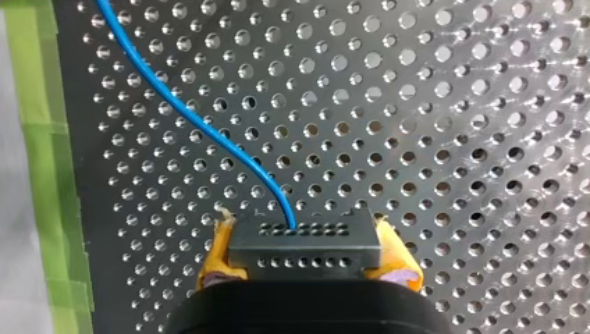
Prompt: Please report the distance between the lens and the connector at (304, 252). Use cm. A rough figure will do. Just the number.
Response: 12

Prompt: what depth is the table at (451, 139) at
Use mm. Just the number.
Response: 252

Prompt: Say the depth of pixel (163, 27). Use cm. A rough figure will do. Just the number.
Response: 27

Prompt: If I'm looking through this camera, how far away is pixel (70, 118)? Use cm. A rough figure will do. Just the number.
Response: 30

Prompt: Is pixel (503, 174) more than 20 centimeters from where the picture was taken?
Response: Yes.

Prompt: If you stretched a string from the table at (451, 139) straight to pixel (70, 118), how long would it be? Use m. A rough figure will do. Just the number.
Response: 0.26

